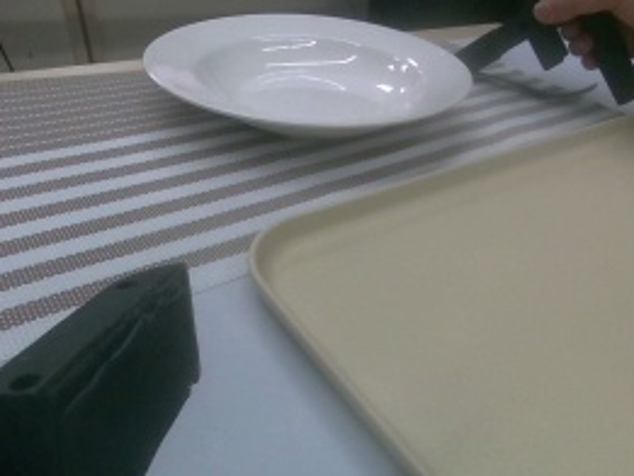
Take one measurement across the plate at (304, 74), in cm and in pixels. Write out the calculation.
Real size ≈ 20.5 cm
Edge pixels: (143, 63), (470, 88)
Size in the image = √((470 − 143)² + (88 − 63)²) = 328 px
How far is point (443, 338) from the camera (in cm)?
20.5
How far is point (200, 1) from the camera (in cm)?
147.7
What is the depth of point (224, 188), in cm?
28.1
